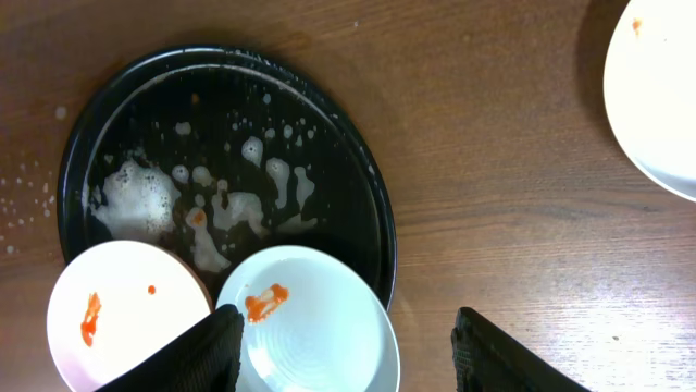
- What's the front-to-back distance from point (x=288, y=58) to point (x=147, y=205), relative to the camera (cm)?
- Depth difference is 5.5 cm.
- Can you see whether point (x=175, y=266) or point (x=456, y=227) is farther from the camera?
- I'd go with point (x=175, y=266).
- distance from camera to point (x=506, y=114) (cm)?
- Close to 27.6 cm.
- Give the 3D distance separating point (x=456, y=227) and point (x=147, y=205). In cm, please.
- Straight line: 30.9 cm.
